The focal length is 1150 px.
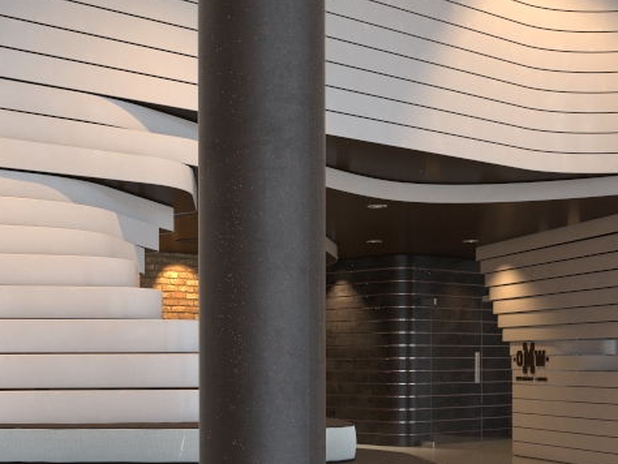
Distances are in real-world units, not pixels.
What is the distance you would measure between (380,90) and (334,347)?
835cm

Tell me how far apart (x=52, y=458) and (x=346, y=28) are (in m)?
4.73

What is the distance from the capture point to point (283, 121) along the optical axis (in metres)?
3.30

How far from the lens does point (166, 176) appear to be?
743cm

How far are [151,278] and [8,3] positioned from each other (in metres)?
7.16

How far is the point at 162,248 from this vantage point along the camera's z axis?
13344mm

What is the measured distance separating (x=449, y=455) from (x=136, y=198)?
8.10m

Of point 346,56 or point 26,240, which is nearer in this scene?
point 26,240

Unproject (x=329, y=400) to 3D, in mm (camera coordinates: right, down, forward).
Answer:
(305, 2496, 17003)

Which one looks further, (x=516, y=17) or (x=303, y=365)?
(x=516, y=17)

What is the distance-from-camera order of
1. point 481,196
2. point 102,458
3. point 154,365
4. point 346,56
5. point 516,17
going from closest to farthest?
point 102,458 → point 154,365 → point 346,56 → point 516,17 → point 481,196

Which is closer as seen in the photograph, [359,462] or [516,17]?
[359,462]

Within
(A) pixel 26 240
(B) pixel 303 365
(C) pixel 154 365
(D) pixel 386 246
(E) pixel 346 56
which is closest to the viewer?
(B) pixel 303 365

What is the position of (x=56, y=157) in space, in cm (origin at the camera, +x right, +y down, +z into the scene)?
(-151, -45, 685)

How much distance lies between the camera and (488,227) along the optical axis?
13.4m

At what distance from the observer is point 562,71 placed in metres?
10.8

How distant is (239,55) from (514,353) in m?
12.0

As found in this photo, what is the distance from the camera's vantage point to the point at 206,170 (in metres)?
3.36

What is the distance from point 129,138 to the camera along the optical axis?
7.37 meters

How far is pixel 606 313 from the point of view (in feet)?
42.2

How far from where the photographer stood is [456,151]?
385 inches

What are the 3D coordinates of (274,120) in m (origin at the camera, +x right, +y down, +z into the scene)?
(-0.10, -0.31, 3.30)

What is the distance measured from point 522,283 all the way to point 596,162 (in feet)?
13.0
